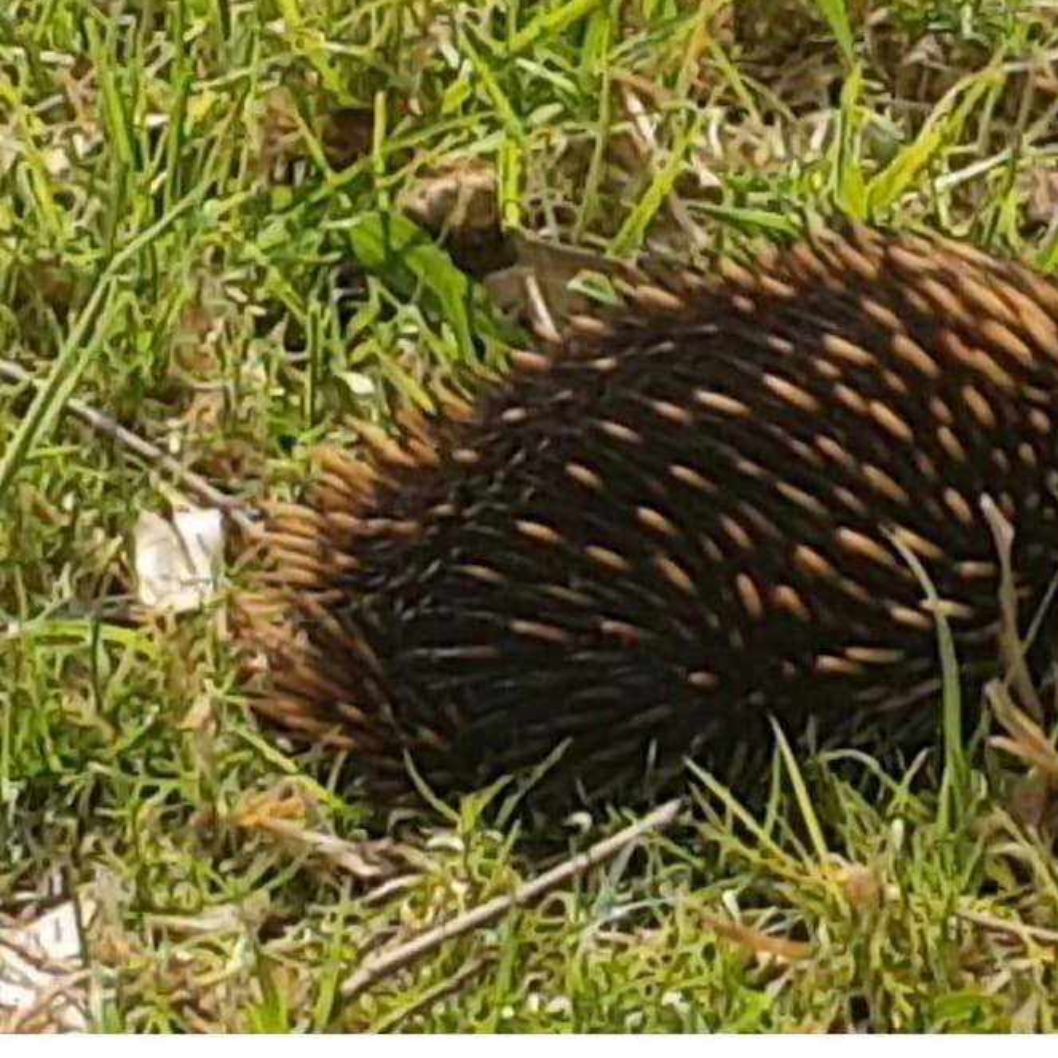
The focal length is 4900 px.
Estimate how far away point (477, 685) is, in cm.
167.8
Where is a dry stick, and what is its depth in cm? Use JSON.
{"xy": [501, 904], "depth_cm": 164.7}
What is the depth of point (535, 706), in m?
1.678
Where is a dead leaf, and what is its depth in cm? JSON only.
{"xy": [179, 557], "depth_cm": 176.2}
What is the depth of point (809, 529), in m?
1.687
